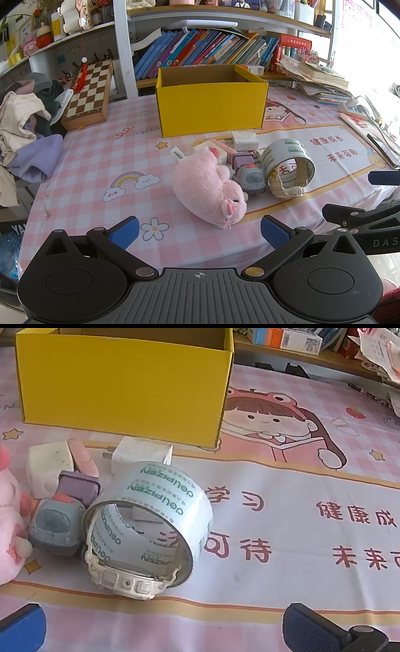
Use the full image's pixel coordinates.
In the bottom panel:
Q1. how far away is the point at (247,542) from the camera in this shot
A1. About 13 inches from the camera.

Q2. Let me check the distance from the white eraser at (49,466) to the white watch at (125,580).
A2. Estimated: 6 inches.

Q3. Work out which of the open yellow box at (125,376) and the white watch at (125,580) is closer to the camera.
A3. The white watch is nearer the lens.

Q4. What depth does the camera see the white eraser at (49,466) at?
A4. Somewhere near 12 inches.

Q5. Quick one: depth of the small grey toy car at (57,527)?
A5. Its depth is about 10 inches.

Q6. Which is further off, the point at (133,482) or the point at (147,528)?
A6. The point at (147,528) is deeper.

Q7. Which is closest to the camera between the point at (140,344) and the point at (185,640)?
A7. That would be the point at (185,640).

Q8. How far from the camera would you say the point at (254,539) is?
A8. Estimated at 13 inches.

